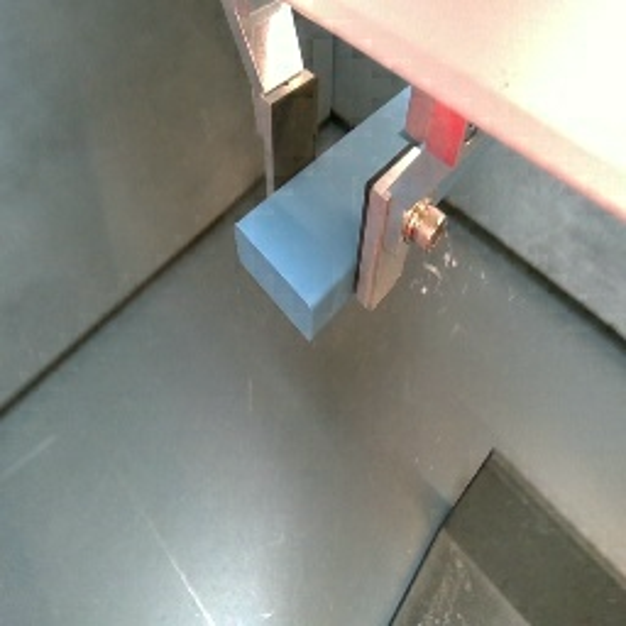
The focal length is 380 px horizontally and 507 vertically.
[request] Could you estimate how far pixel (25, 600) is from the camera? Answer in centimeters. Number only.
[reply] 18.3
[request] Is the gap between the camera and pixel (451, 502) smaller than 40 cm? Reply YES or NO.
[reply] YES.
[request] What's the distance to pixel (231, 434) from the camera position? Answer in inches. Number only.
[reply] 8.6
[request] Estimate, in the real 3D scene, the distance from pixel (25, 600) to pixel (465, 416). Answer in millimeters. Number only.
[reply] 239
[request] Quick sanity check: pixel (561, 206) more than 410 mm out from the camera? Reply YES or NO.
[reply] NO.
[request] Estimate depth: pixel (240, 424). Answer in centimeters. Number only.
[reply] 22.0
